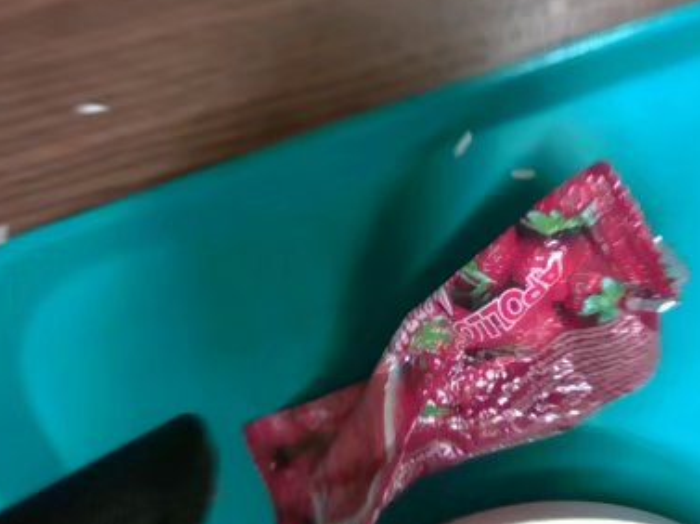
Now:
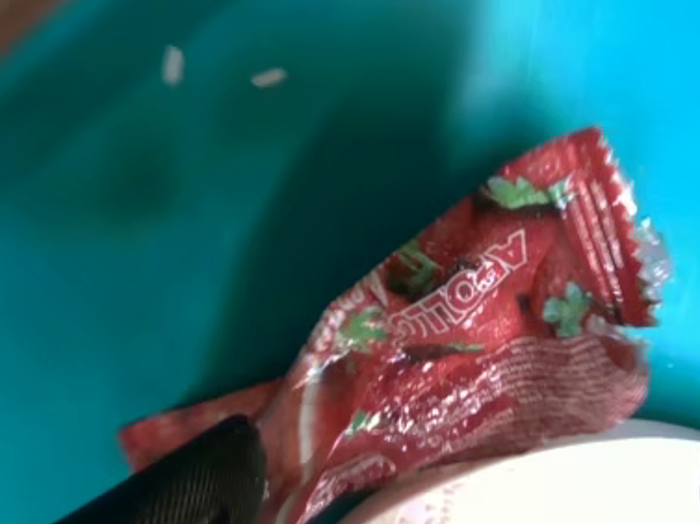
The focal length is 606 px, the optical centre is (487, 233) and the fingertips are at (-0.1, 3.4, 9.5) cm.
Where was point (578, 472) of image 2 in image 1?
out of view
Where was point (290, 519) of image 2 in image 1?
[379, 492]
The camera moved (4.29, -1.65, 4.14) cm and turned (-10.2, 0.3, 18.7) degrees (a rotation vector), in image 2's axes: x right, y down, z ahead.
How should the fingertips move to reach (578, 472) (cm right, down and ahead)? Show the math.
Match in image 1: out of view, so can't triangulate
Depth by eye ≈ 15.8 cm
Right of the camera = (x - centre x) × depth / focal length = (578 - 487) × 15.8 / 606 = 2.4 cm
Down from the camera = (y - centre y) × depth / focal length = (472 - 233) × 15.8 / 606 = 6.2 cm
Offset = (right, down, depth) - fingertips = (2.4, 6.2, 15.8) - (-0.1, 3.4, 9.5) = (2.5, 2.8, 6.3) cm
Between the fingers? no
